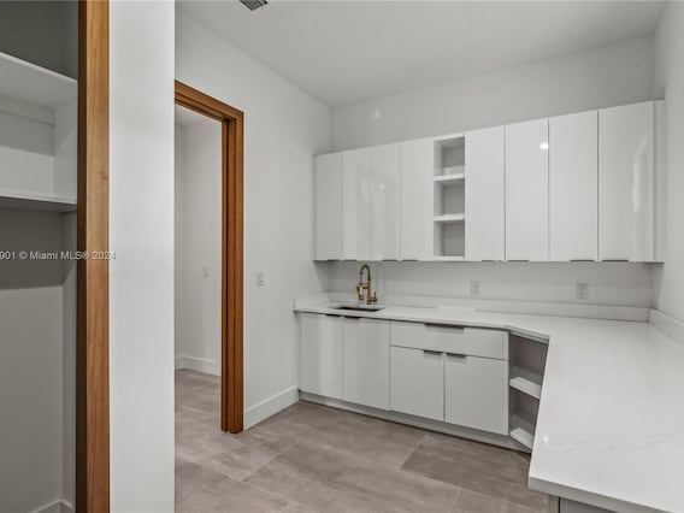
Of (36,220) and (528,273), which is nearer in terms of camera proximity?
(36,220)

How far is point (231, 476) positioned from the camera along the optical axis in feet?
7.32

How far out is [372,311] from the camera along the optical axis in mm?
3311

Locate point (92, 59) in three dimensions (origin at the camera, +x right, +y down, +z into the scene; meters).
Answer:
(-0.85, -0.67, 1.34)

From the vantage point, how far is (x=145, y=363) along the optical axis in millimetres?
1503

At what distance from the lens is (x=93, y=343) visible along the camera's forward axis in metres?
1.33

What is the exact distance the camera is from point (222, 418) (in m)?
2.83

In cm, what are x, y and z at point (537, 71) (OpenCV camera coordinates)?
(151, -142, 297)

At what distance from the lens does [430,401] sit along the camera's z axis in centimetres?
278

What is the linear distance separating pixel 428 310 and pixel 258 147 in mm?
1891

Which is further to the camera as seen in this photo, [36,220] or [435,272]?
[435,272]

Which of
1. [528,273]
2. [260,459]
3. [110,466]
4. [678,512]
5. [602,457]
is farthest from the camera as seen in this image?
[528,273]

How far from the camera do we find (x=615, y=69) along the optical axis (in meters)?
2.71

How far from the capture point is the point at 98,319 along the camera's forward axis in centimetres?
134

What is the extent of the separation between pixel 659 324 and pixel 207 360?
4015mm

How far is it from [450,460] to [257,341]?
1585mm

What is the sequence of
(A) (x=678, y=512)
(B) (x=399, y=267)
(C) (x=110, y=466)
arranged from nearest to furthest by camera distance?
(A) (x=678, y=512) → (C) (x=110, y=466) → (B) (x=399, y=267)

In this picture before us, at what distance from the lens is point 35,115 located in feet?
5.04

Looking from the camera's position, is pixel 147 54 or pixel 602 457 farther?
pixel 147 54

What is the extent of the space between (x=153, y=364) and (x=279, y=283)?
5.70 ft

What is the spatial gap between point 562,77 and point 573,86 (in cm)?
10

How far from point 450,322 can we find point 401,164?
1345 millimetres

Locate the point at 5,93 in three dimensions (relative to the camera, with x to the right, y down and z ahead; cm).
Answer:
(-124, -60, 145)
